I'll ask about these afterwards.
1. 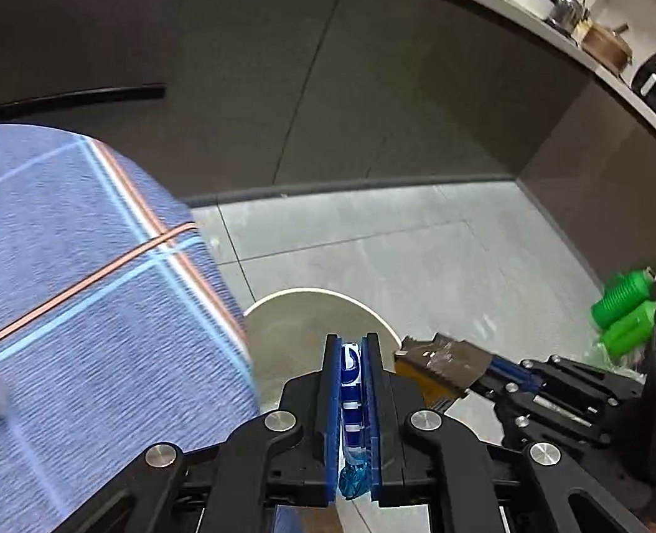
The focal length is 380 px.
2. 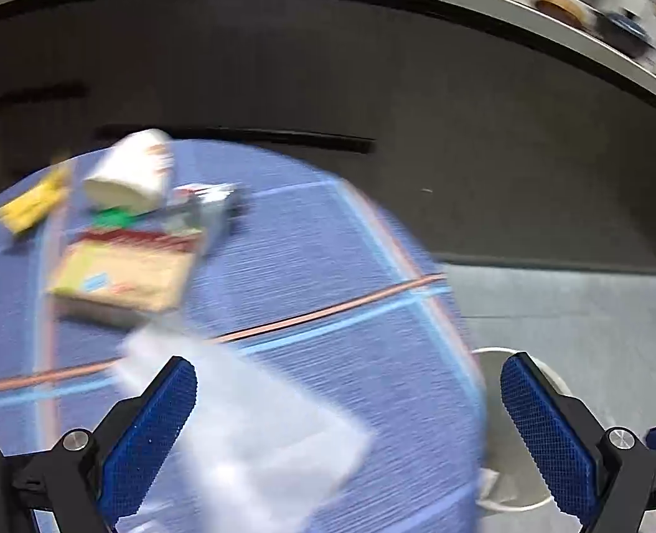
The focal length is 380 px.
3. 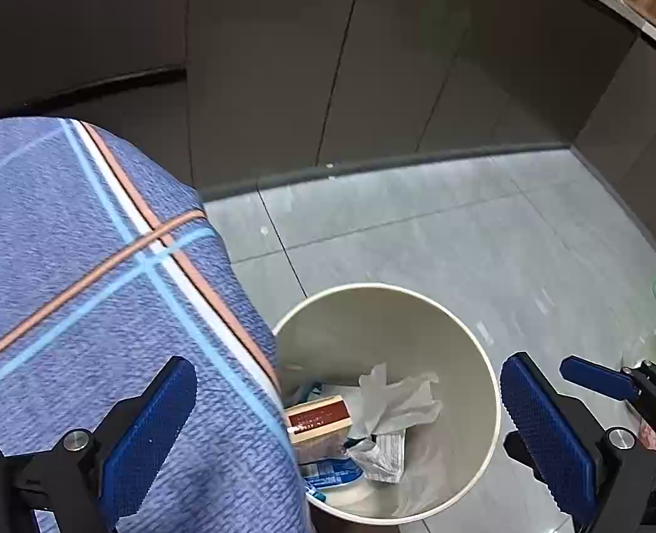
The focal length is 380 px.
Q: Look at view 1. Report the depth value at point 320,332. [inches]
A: 18.2 in
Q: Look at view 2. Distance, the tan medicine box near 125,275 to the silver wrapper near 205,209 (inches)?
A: 3.5 in
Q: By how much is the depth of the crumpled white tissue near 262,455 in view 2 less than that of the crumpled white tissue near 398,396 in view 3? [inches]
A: 6.9 in
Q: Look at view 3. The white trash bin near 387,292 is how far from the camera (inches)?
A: 12.8 in
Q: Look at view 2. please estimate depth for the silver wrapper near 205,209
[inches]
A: 12.1 in
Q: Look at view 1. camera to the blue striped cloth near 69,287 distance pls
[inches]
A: 8.8 in
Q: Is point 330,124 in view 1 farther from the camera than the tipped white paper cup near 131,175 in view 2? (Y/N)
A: Y
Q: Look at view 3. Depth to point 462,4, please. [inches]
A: 28.4 in
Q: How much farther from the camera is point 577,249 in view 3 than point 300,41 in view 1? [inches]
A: 15.1 in
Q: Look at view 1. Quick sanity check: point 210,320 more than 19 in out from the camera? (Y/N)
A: N
